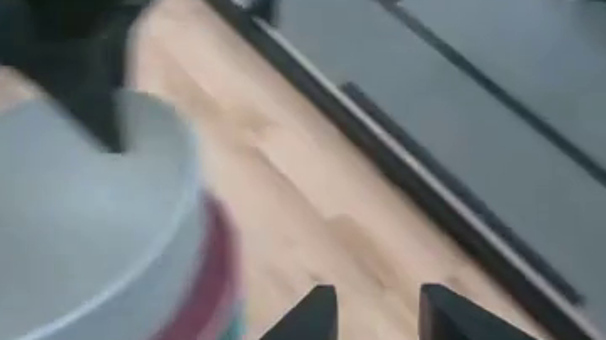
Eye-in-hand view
So which is further, the surface at (329, 41) or the surface at (598, 307)?
surface at (329, 41)

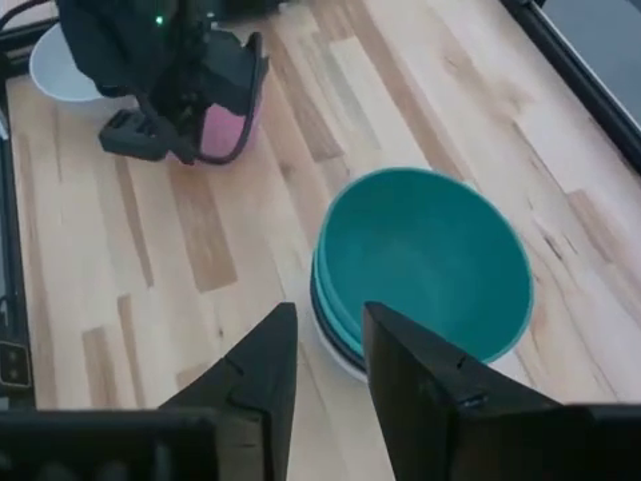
So which is further, the surface at (28, 210) or the surface at (550, 36)?
surface at (550, 36)

